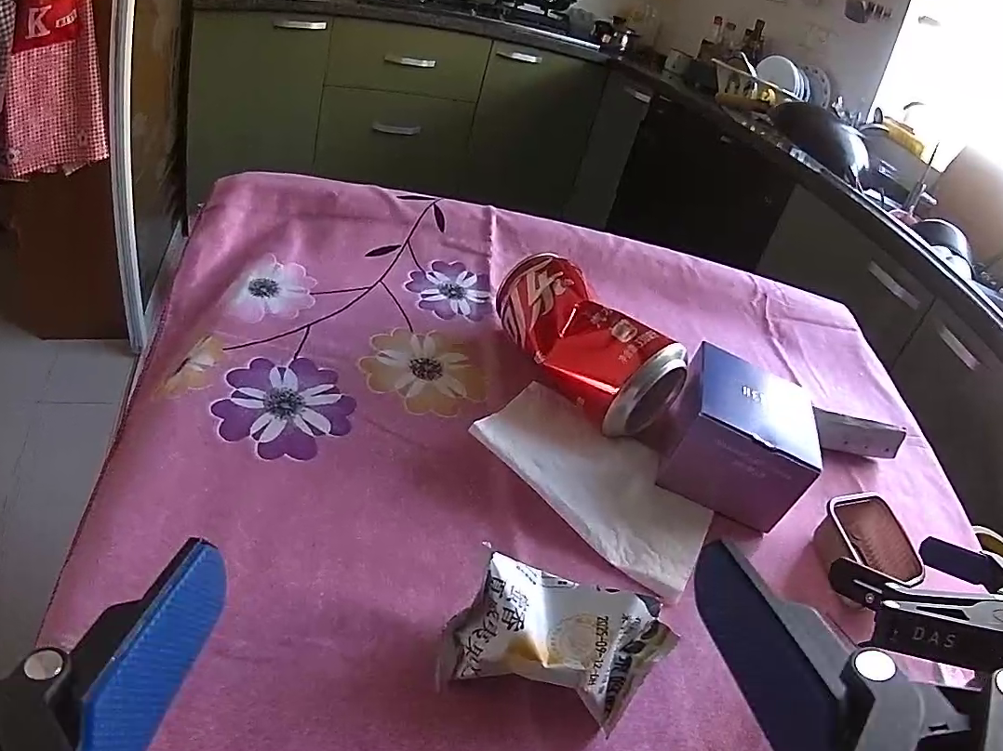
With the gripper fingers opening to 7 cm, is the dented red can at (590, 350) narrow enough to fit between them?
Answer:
Yes.
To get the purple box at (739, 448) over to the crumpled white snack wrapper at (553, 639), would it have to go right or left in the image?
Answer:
left
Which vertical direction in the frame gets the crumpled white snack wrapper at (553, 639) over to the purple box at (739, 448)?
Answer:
up
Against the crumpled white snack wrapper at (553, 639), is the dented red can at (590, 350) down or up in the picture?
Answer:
up
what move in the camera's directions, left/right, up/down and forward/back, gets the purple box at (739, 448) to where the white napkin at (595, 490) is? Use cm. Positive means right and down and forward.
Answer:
(-7.2, 2.0, 1.3)
